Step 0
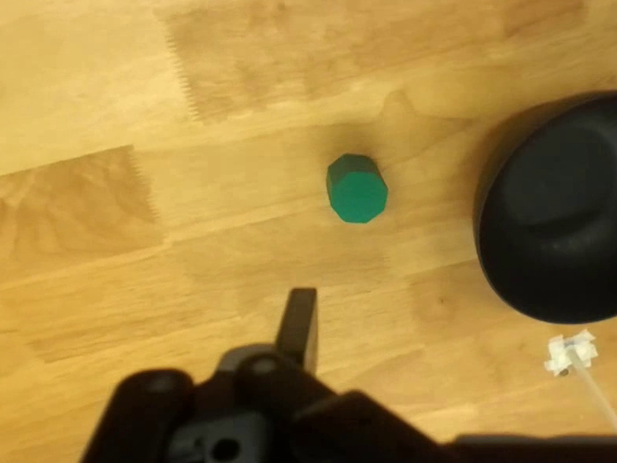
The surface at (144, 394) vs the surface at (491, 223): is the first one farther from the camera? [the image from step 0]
nope

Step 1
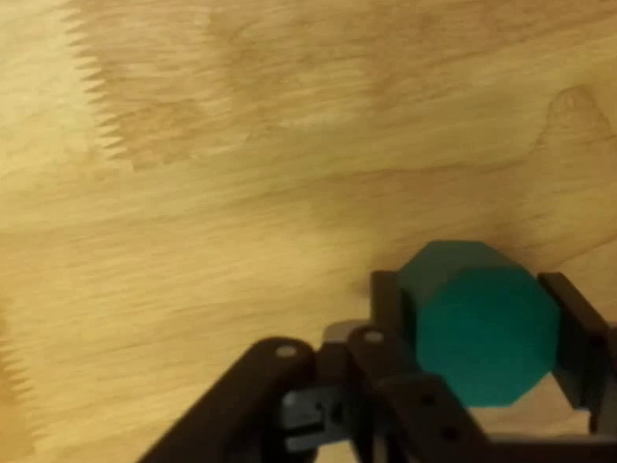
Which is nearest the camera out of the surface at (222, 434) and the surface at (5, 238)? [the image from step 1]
the surface at (222, 434)

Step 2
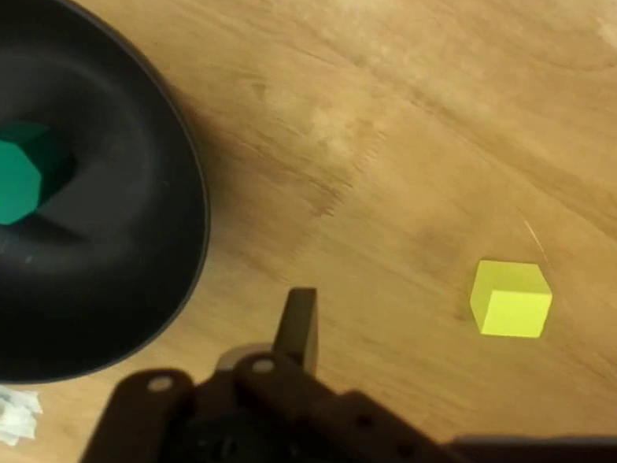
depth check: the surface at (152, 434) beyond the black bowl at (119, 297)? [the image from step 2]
nope

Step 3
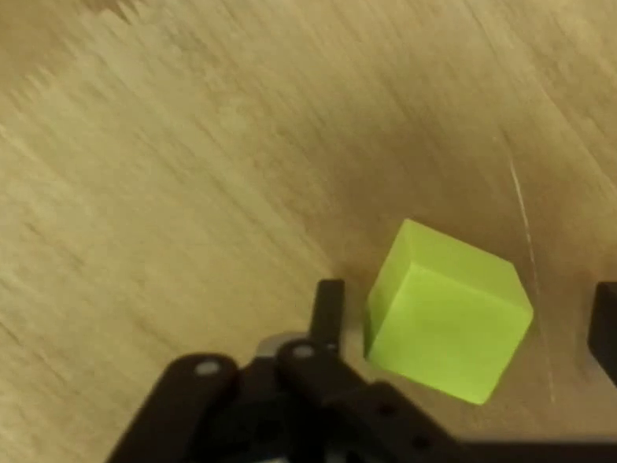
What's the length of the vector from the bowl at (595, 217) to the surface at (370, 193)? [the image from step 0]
19.2 centimetres

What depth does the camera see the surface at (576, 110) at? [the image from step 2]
28.6 centimetres

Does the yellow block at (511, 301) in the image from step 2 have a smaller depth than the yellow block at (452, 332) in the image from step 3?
nope

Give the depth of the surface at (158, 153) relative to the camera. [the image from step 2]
28.8 centimetres

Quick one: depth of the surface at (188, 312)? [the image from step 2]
33.0 centimetres

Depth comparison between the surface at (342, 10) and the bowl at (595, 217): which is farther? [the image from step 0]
the bowl at (595, 217)

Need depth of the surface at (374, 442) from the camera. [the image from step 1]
10.7 centimetres

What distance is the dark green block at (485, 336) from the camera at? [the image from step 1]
14.5 centimetres

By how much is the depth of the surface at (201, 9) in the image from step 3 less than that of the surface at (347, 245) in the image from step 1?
2.9 centimetres

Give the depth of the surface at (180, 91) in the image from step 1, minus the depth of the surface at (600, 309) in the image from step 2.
-16.6 centimetres

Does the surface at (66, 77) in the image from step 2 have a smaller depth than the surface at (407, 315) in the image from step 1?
nope

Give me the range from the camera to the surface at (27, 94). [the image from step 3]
15.5 centimetres

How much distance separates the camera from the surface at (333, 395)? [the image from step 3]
9.9 centimetres

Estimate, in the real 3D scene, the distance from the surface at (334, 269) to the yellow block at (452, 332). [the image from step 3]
4.1 centimetres

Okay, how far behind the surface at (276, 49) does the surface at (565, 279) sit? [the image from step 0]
5.9 centimetres

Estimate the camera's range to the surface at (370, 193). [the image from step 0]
37.9 centimetres

